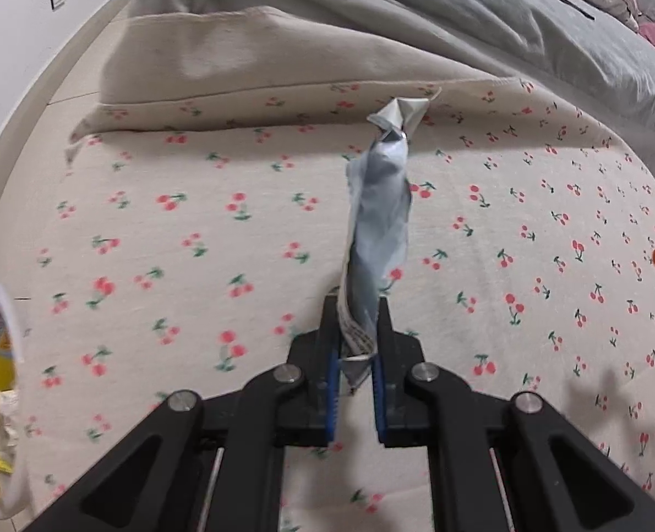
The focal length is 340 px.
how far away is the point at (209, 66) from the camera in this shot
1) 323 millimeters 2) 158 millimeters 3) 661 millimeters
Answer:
2) 158 millimeters
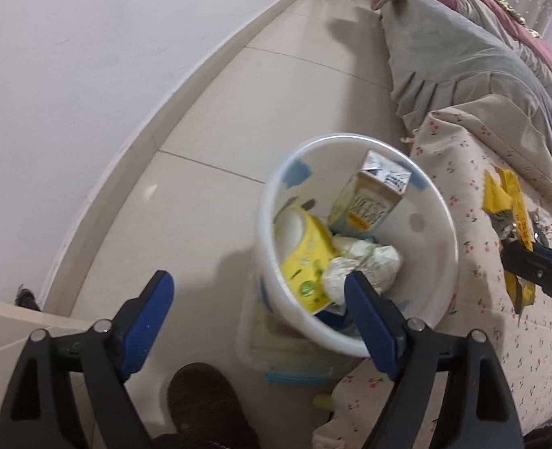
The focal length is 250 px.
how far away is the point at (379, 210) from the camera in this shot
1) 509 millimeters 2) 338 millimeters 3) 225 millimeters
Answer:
3) 225 millimeters
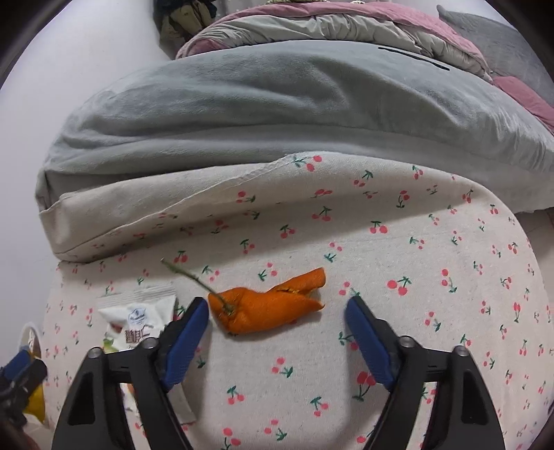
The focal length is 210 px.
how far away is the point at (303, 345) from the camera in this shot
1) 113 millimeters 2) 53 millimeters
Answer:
1) 113 millimeters
